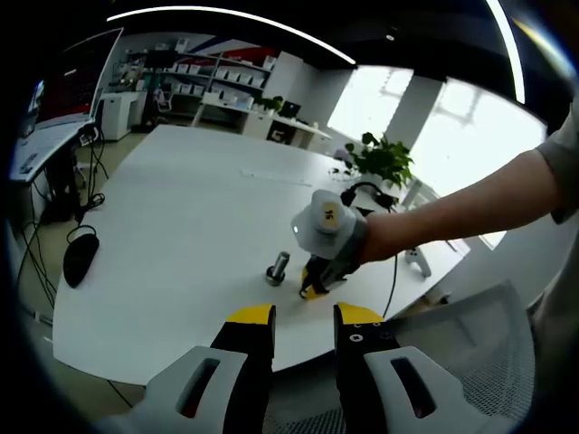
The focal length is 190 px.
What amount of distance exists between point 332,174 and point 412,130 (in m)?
2.551

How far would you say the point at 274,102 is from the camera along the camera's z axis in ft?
9.832

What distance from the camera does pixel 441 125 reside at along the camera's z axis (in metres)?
2.139

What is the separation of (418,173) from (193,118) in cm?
518.3

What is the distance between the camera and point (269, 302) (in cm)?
29.7

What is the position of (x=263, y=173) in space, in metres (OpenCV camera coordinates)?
(-0.144, -0.183, 0.713)

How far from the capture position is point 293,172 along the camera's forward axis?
84.3cm

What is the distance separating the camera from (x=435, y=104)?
2128mm

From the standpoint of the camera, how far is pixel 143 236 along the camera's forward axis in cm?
27.7

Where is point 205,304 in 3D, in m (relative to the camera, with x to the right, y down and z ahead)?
(-0.145, 0.127, 0.246)

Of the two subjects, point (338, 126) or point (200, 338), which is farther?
point (338, 126)

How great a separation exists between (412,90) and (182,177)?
3.741 metres

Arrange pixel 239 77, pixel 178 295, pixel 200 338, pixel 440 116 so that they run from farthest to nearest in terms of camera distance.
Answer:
pixel 239 77 > pixel 440 116 > pixel 178 295 > pixel 200 338

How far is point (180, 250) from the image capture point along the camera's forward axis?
0.985 ft

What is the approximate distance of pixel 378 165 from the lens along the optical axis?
973 millimetres

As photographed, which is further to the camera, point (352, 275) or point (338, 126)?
point (338, 126)

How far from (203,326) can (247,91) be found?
18.517ft

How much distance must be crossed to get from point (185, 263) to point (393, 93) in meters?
4.198

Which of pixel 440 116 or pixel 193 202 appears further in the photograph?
pixel 440 116

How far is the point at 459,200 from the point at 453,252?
1113mm

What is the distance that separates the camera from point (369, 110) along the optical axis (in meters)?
3.389

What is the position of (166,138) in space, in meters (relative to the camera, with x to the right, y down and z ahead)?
(-0.619, -0.378, 0.664)

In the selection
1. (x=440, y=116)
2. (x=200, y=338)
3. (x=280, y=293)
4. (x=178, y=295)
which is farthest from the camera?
(x=440, y=116)
